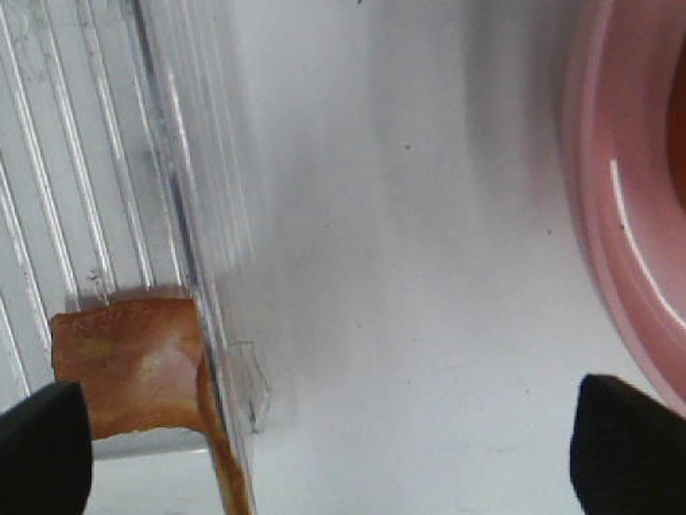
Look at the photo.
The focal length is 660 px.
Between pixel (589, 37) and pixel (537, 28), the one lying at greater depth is pixel (537, 28).
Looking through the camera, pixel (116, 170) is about 7 in away.
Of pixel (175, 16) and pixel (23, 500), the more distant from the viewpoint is pixel (175, 16).
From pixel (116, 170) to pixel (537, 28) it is 5 in.
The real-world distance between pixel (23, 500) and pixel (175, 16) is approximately 5 in.
